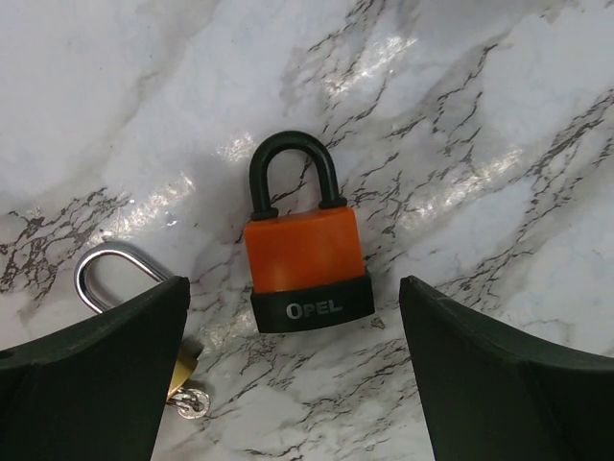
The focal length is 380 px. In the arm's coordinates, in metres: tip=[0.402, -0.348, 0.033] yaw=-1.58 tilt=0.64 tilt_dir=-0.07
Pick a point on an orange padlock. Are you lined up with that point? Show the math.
Orange padlock: at (312, 280)
Where the gripper would land if lowered vertically: (293, 282)
Offset right in the image: about 0.007 m
Offset up in the image: about 0.005 m
Image right, in the arm's axes = (cos(yaw), sin(yaw)) = (cos(-1.58), sin(-1.58)) = (-0.009, -1.000)
Image up, in the arm's axes = (-sin(yaw), cos(yaw)) = (1.000, -0.009)
Move = offset right * image right + offset up * image up = 0.007 * (-0.009, -1.000) + 0.005 * (1.000, -0.009) = (0.005, -0.007) m
Goal = tip + move = (0.402, -0.348) + (0.005, -0.007) = (0.407, -0.355) m
Distance to move = sqrt(0.005^2 + (-0.007)^2) = 0.009 m
Lined up (within 0.02 m)? 0.009 < 0.02, so yes
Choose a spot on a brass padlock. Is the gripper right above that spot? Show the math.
Brass padlock: at (193, 402)
Where the gripper would land if lowered vertically: (293, 282)
Offset right in the image: about -0.047 m
Offset up in the image: about -0.062 m
Image right, in the arm's axes = (cos(yaw), sin(yaw)) = (cos(-1.58), sin(-1.58)) = (-0.009, -1.000)
Image up, in the arm's axes = (-sin(yaw), cos(yaw)) = (1.000, -0.009)
Move = offset right * image right + offset up * image up = -0.047 * (-0.009, -1.000) + (-0.062) * (1.000, -0.009) = (-0.062, 0.048) m
Goal = tip + move = (0.402, -0.348) + (-0.062, 0.048) = (0.340, -0.300) m
Distance to move = sqrt((-0.062)^2 + 0.048^2) = 0.078 m
Lined up (within 0.02 m)? 0.078 >= 0.02, so no
